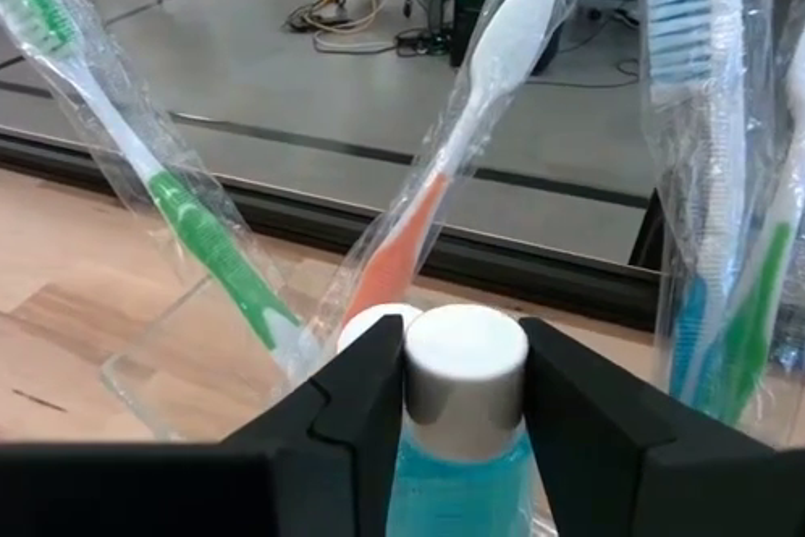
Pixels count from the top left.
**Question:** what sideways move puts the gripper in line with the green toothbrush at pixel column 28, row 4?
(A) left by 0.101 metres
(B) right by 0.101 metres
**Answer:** (A)

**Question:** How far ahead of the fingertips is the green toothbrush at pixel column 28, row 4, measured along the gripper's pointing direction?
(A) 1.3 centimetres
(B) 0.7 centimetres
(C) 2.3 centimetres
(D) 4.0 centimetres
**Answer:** (D)

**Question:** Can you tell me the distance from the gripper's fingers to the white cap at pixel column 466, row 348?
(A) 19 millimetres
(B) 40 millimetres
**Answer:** (A)

